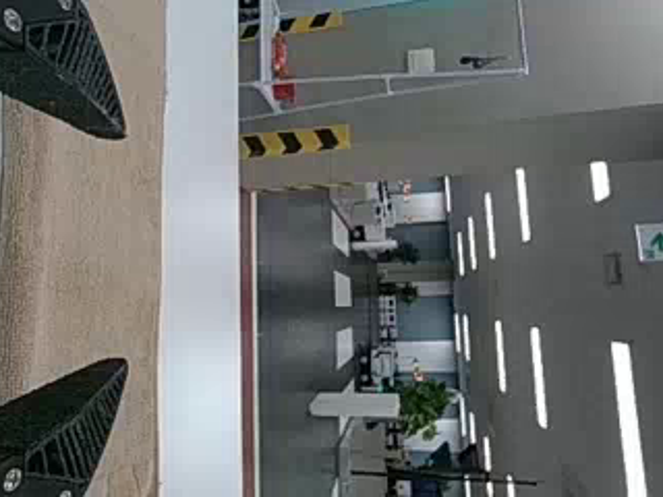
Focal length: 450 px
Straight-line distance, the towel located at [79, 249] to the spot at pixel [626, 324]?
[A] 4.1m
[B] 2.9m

A

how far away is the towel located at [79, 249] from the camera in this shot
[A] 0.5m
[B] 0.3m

B

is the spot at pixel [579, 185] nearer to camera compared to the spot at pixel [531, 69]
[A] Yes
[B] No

B

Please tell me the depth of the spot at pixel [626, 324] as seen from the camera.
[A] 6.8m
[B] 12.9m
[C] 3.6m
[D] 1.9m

C

